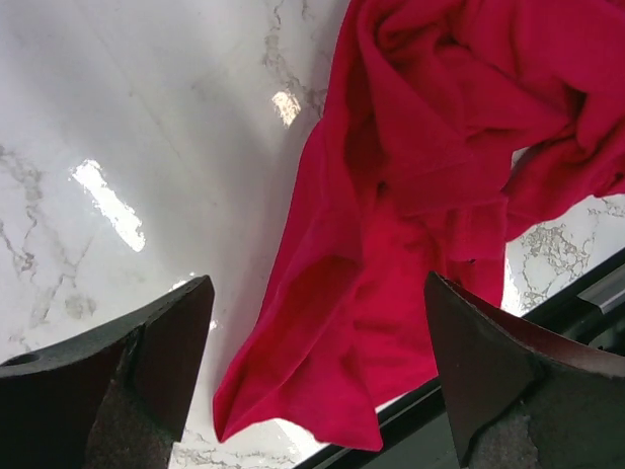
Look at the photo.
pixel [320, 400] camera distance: 8.0 in
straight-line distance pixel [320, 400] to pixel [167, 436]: 4.4 in
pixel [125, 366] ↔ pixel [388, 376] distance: 7.7 in
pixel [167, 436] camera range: 4.2 in
